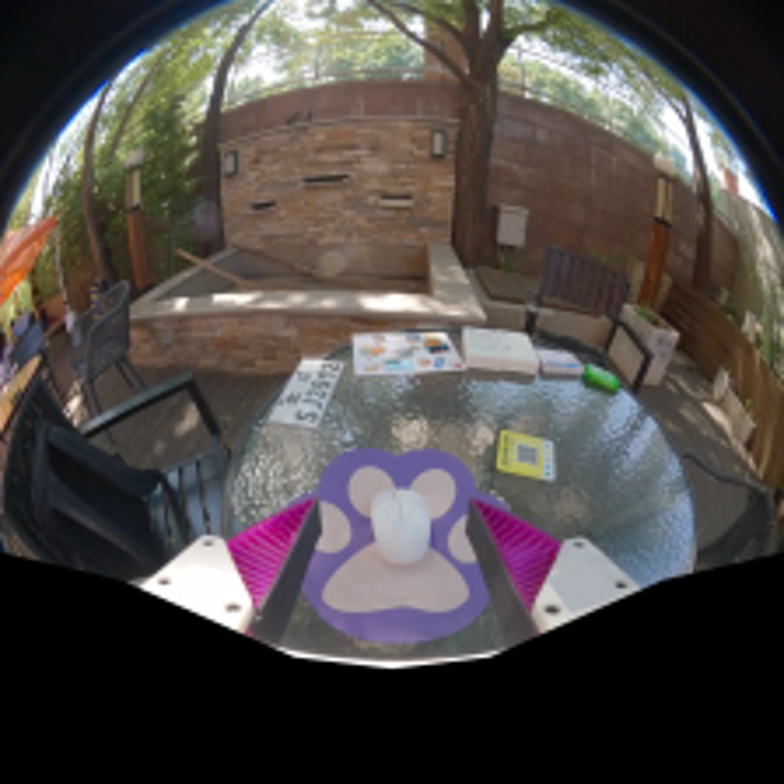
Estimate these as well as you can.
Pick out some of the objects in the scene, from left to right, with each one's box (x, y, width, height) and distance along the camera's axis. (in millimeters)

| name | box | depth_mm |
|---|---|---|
| sticker sheet | [270, 360, 73, 67] | 480 |
| purple paw mouse pad | [301, 448, 203, 196] | 267 |
| sticker sheet | [354, 332, 112, 42] | 615 |
| white book | [462, 329, 77, 45] | 592 |
| yellow QR code card | [497, 430, 59, 53] | 415 |
| white box | [497, 206, 31, 42] | 2663 |
| black patio chair | [525, 248, 129, 144] | 1261 |
| white book | [539, 350, 45, 24] | 583 |
| green object | [584, 364, 36, 28] | 554 |

